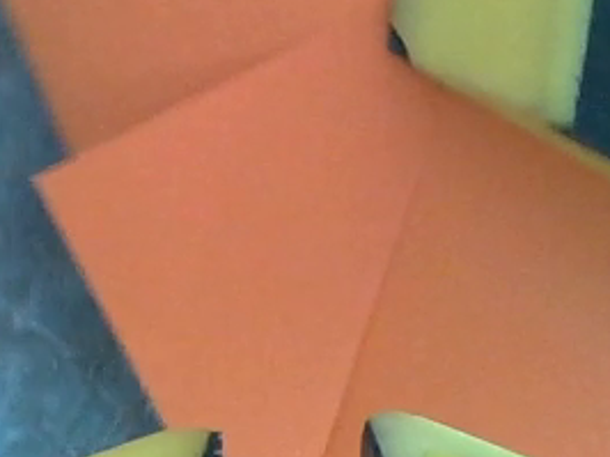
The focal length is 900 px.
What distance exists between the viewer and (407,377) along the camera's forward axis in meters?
0.17

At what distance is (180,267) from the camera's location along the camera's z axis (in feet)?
0.55

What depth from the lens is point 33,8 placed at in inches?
6.90

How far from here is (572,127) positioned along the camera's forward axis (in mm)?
141

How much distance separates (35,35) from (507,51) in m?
0.09

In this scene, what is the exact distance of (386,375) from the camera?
0.17 metres

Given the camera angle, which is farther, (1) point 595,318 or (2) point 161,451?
(1) point 595,318

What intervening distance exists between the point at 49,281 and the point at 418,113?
0.09 meters

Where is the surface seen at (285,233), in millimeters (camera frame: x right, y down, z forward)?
(-4, 1, 168)

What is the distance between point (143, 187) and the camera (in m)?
0.16

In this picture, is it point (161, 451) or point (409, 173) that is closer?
point (161, 451)

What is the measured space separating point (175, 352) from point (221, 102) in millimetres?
47

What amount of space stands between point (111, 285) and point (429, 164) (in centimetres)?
6.3

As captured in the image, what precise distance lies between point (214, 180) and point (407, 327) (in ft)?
0.15

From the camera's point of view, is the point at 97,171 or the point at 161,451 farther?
the point at 97,171

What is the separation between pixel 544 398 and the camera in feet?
0.57

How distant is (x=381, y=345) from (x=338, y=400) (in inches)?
0.51

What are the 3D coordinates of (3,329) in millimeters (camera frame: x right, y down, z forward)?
(-62, 20, 186)

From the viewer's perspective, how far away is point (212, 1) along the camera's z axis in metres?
0.17

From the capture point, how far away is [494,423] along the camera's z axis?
17.5 centimetres

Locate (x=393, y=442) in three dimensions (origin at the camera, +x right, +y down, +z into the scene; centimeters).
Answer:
(0.8, 2.0, 8.7)
